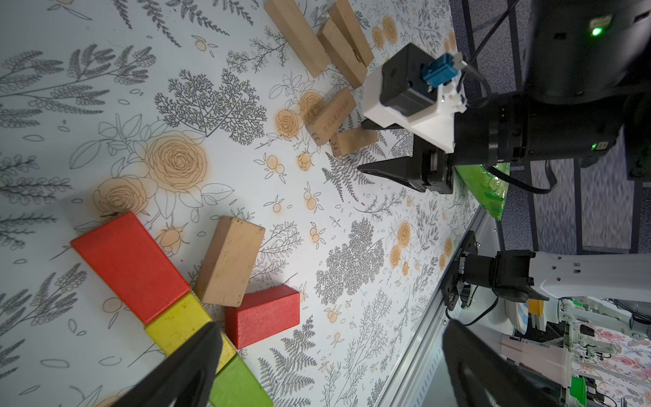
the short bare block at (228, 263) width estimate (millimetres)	37
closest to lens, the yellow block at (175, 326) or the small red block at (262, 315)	yellow block
